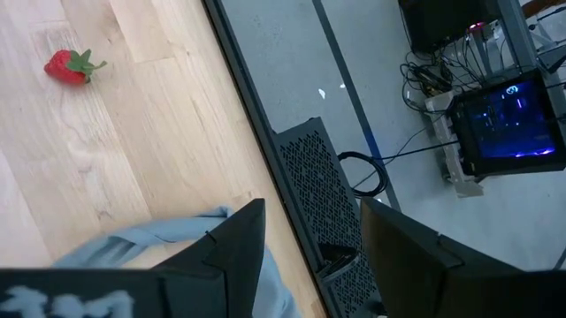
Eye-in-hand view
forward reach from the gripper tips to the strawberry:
198 mm
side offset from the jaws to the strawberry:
left by 222 mm
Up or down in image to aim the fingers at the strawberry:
up
